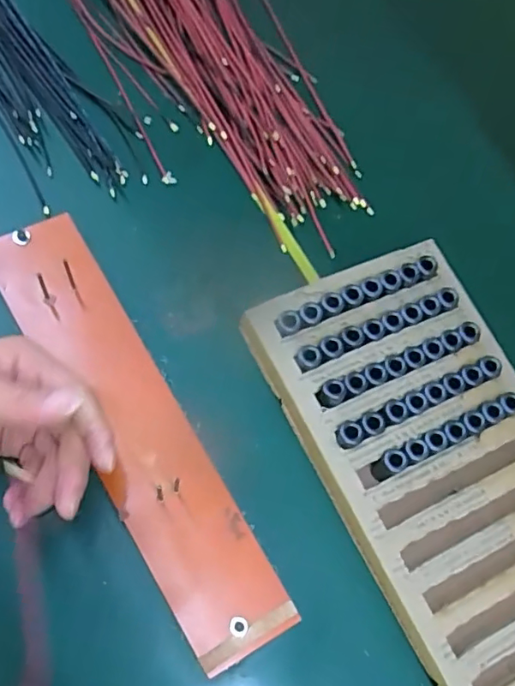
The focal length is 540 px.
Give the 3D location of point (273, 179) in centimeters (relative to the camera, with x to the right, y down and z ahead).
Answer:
(1.3, -13.1, 50.1)

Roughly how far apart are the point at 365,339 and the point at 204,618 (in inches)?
9.02

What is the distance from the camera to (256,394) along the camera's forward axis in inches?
16.35

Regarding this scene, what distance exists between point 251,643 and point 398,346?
9.40 inches

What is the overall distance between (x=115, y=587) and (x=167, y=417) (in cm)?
12.2

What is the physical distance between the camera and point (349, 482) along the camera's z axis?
36.7 centimetres

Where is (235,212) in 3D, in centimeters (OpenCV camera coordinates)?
(-1.9, -10.2, 48.8)

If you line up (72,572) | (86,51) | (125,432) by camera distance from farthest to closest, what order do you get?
(86,51) > (125,432) > (72,572)

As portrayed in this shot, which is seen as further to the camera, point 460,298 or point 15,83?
point 15,83

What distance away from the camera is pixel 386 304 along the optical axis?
0.433 metres

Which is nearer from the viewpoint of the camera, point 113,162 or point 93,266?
point 93,266

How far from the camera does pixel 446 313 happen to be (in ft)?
1.429

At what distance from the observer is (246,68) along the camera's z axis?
0.542m

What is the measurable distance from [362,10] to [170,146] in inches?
25.39

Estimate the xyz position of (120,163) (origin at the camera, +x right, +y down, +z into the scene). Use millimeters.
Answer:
(-113, -139, 482)

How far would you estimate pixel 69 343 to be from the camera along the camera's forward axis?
1.323ft

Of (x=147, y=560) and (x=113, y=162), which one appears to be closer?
(x=147, y=560)

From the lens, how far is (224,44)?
1.795ft

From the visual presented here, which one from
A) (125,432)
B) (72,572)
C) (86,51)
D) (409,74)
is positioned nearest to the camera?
(72,572)

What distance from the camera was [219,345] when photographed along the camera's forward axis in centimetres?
43.0

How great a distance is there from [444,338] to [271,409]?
142 mm

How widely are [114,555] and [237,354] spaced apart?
0.579 ft

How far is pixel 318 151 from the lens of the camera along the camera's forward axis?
0.520 metres
